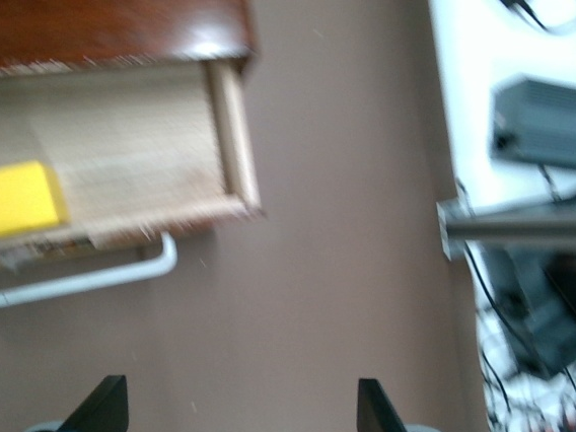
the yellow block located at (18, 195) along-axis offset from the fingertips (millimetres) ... 142
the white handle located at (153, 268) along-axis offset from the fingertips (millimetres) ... 189
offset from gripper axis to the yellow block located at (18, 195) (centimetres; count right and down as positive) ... [-17.9, -8.2]
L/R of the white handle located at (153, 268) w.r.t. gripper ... left
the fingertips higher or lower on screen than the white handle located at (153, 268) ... lower
